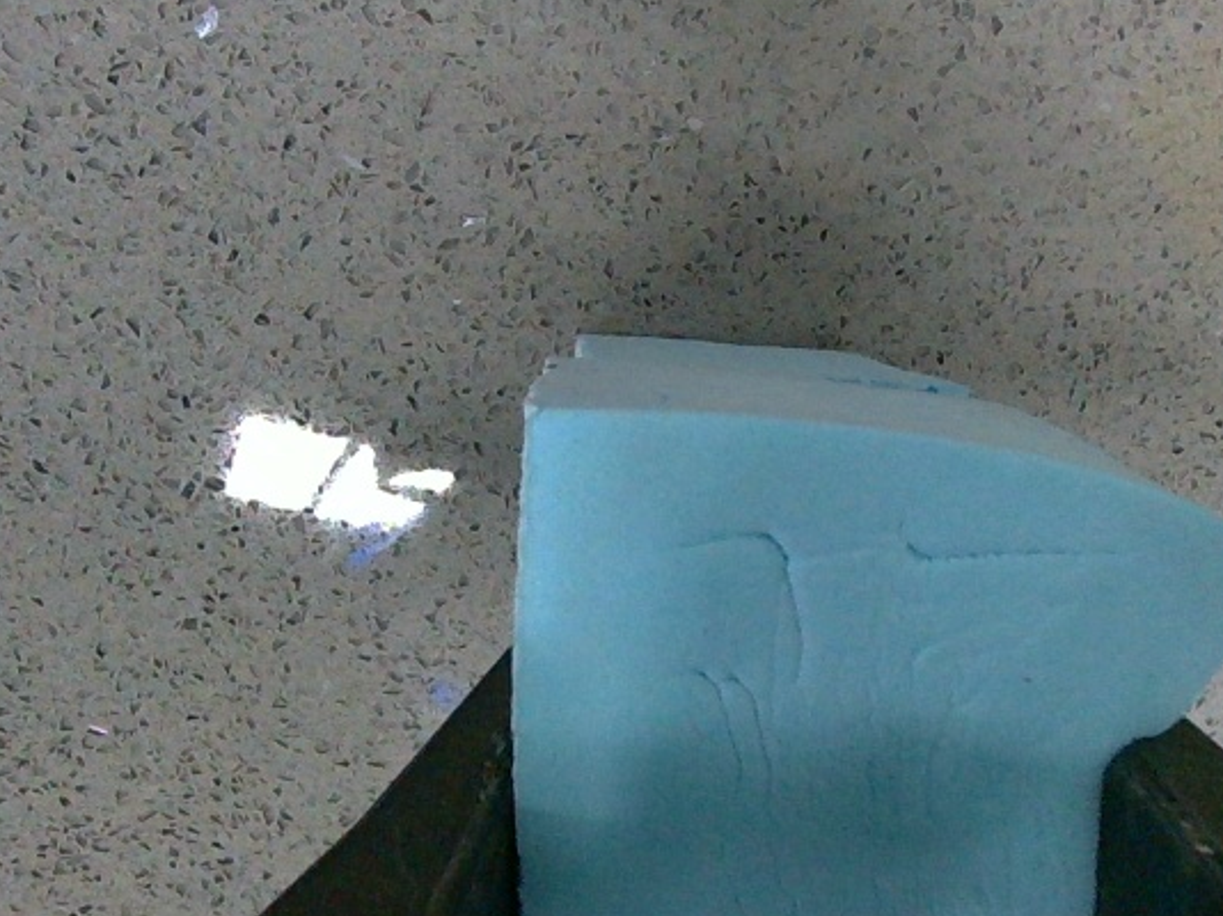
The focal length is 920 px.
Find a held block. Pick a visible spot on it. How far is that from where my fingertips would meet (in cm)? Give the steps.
Where the fingertips would meet: pixel (798, 633), depth ≈ 10.2 cm
Held block: pixel (846, 706), depth ≈ 7.1 cm
Ahead = object depth − fingertip depth = 7.1 − 10.2 = -3.1 cm
Right of the fingertips ≈ 0.1 cm
Down from the fingertips ≈ 0.0 cm
Straight-line distance = √(ahead² + right² + down²) = √((-3.1)² + 0.1² + 0.0²) = 3.1 cm
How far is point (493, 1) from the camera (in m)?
0.171
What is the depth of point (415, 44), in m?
0.170
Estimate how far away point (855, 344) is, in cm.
19.3
